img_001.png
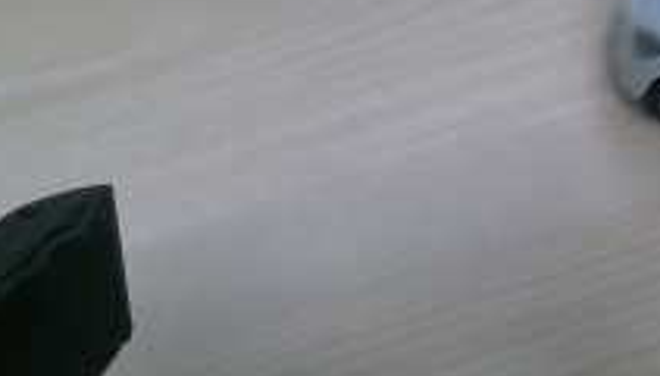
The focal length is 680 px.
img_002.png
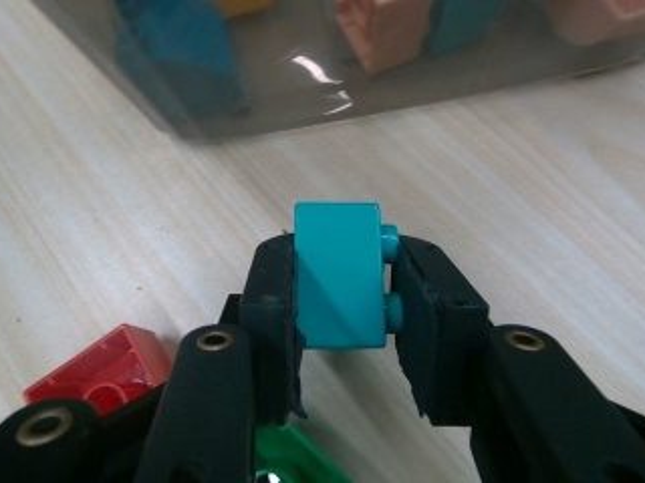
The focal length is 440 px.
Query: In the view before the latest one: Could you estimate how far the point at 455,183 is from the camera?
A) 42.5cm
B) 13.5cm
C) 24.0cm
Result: B
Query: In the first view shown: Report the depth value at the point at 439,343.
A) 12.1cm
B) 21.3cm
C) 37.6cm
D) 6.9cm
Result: A
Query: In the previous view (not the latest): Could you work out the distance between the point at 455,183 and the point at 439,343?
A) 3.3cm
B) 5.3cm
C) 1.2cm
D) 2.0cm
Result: A
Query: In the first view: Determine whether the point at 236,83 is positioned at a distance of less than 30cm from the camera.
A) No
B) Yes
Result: B
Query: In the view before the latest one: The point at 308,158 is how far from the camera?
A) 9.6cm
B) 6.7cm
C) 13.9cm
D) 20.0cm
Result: C
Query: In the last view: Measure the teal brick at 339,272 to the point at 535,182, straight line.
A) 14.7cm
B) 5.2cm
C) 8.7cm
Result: C
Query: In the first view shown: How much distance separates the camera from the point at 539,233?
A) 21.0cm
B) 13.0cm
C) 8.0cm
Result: B
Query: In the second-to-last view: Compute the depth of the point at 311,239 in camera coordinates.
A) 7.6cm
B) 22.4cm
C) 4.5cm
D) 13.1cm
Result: D
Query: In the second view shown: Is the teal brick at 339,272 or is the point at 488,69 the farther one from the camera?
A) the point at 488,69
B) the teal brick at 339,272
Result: A
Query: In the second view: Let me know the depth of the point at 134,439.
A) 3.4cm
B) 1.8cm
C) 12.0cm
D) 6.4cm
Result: D
